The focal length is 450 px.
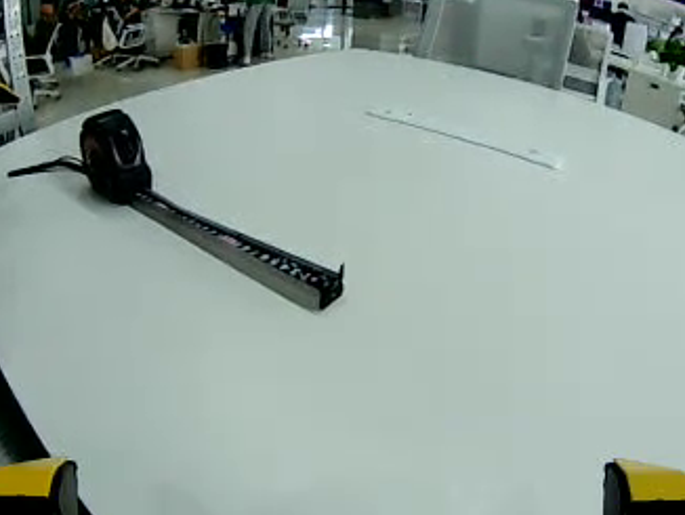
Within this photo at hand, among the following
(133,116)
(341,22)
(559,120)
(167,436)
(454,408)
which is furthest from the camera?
(341,22)

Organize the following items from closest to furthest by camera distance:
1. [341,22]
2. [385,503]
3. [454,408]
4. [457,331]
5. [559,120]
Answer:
[385,503], [454,408], [457,331], [559,120], [341,22]

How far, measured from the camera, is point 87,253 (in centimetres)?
33.4

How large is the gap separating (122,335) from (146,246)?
0.348ft

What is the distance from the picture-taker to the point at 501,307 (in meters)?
0.30

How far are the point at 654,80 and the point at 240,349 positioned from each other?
328.6 centimetres

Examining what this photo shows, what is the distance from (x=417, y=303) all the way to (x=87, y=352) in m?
0.22

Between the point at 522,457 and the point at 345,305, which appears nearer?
the point at 522,457

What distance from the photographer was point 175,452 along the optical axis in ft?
0.65

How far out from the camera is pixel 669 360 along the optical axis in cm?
25.9

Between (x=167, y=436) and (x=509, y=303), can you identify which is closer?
(x=167, y=436)

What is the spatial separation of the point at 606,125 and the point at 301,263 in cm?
81.0

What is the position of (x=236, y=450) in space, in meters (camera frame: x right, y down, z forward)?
(-0.052, 0.096, 0.202)

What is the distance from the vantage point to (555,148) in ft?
2.02

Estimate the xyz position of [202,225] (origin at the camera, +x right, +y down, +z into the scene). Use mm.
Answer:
(-115, -26, 357)

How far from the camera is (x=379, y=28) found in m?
5.33

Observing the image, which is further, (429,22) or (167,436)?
(429,22)

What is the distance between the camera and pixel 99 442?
0.20 m

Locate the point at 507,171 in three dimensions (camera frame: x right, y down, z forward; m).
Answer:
(0.204, -0.106, 0.519)

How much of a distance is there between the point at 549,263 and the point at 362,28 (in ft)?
19.12

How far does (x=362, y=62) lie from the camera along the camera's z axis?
3.601 ft

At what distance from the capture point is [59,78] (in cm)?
415.9

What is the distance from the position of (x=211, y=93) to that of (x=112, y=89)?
150.90 inches
